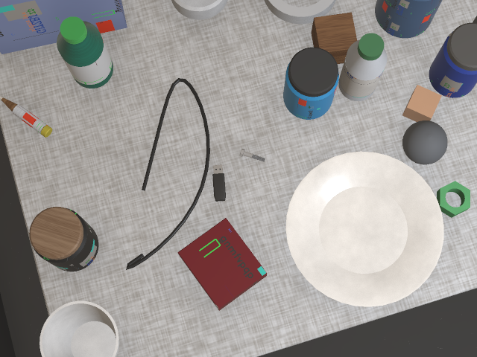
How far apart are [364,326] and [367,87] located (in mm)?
778

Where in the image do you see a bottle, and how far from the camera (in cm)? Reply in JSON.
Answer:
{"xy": [84, 53], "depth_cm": 104.5}

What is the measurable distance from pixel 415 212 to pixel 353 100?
0.170 m

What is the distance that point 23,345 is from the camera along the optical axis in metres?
1.734

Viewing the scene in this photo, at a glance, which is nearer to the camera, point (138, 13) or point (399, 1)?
point (399, 1)

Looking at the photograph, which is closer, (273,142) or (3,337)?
(273,142)

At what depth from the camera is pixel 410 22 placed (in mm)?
1102

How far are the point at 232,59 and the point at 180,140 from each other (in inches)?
5.22

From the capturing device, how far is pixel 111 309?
107.7cm

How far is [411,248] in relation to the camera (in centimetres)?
108.4

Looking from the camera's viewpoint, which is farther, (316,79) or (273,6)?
(273,6)

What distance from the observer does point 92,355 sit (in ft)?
3.478

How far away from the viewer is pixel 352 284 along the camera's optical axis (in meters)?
1.071

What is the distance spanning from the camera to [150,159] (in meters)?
1.117

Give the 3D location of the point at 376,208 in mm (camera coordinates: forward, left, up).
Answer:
(1100, -178, -39)

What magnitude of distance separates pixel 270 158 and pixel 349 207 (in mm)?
121

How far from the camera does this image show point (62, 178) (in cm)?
111.7

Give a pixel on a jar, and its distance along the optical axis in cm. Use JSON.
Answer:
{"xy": [63, 239], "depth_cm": 98.8}

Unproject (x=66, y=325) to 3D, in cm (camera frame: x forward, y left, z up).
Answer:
(103.1, 20.7, -17.7)
